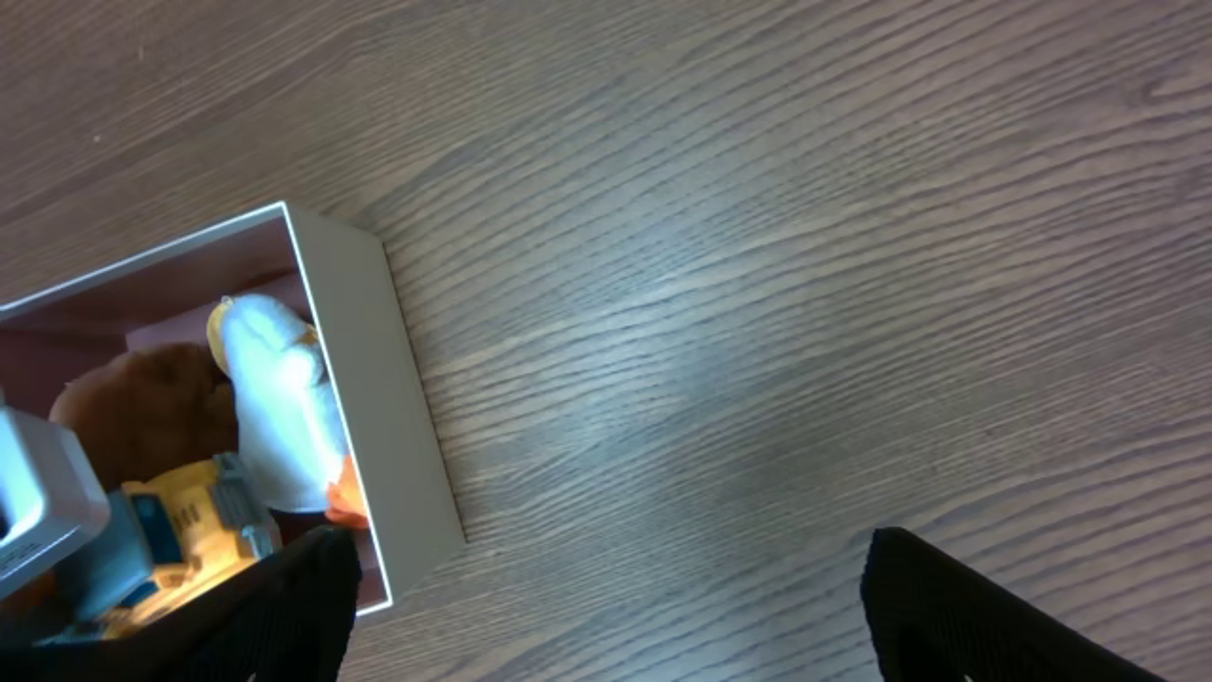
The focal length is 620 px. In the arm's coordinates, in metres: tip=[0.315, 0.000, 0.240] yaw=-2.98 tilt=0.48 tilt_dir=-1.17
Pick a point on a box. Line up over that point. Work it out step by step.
Box: pixel (309, 252)
Going straight down, the gripper lands at: (659, 417)
Offset right in the picture ≈ -0.163 m
Offset up in the picture ≈ 0.082 m
Picture right, in the arm's axes = (cos(yaw), sin(yaw)) = (cos(-2.98), sin(-2.98)) = (-0.987, -0.161)
Picture up, in the arm's axes = (-sin(yaw), cos(yaw)) = (0.161, -0.987)
Move = offset right * picture right + offset up * picture up = -0.163 * (-0.987, -0.161) + 0.082 * (0.161, -0.987) = (0.174, -0.055) m
Goal = tip + move = (0.315, 0.000) + (0.174, -0.055) = (0.489, -0.055) m
Distance to move = sqrt(0.174^2 + (-0.055)^2) = 0.182 m
Lined up to begin with (within 0.02 m)? 0.182 >= 0.02, so no
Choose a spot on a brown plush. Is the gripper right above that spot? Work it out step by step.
Brown plush: pixel (144, 408)
Going straight down, the gripper lands at: (659, 417)
Offset right in the picture ≈ -0.258 m
Offset up in the picture ≈ 0.007 m
Picture right, in the arm's axes = (cos(yaw), sin(yaw)) = (cos(-2.98), sin(-2.98)) = (-0.987, -0.161)
Picture up, in the arm's axes = (-sin(yaw), cos(yaw)) = (0.161, -0.987)
Move = offset right * picture right + offset up * picture up = -0.258 * (-0.987, -0.161) + 0.007 * (0.161, -0.987) = (0.256, 0.035) m
Goal = tip + move = (0.315, 0.000) + (0.256, 0.035) = (0.571, 0.035) m
Distance to move = sqrt(0.256^2 + 0.035^2) = 0.258 m
Lined up (within 0.02 m)? 0.258 >= 0.02, so no
